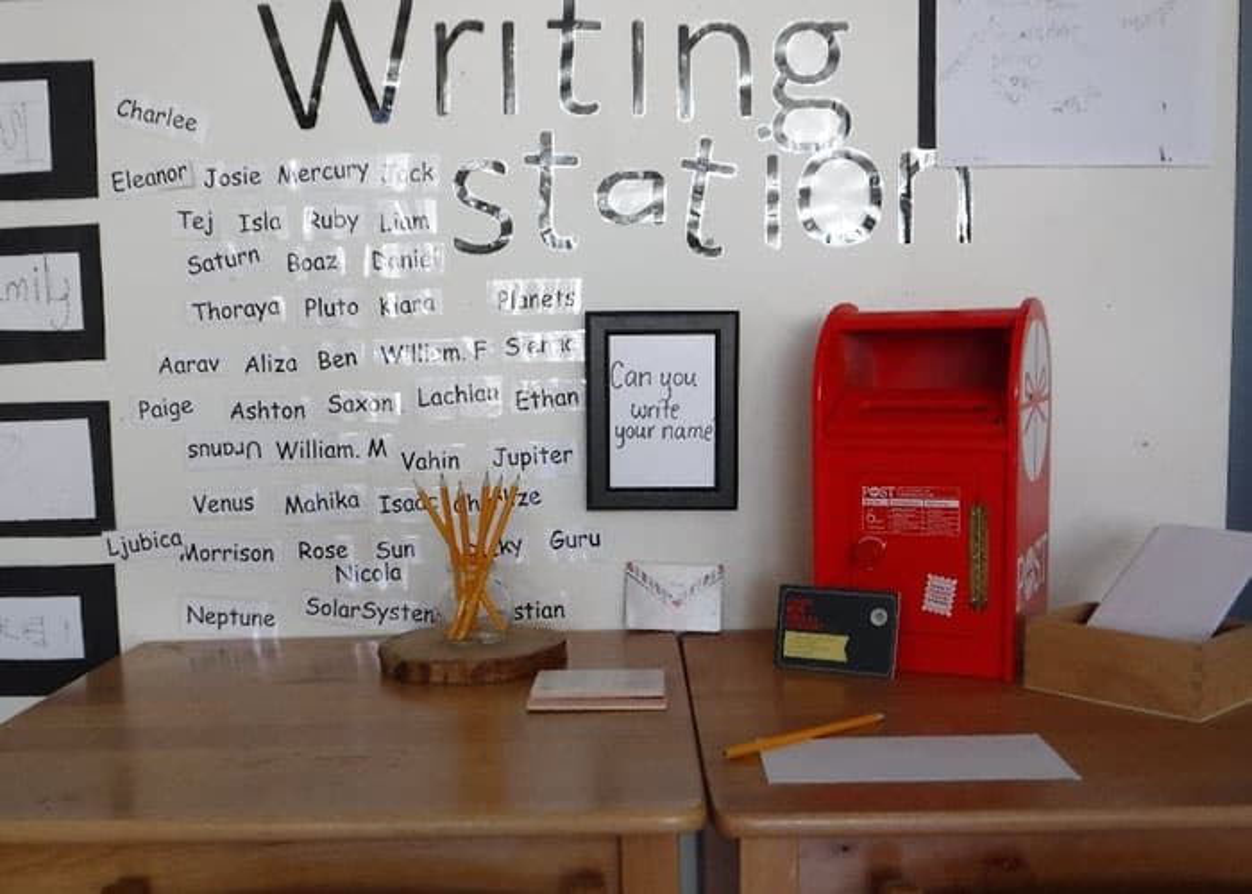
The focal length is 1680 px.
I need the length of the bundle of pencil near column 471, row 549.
0.6 ft

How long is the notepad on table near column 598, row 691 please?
0.5 ft

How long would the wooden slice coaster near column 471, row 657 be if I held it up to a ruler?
0.7 ft

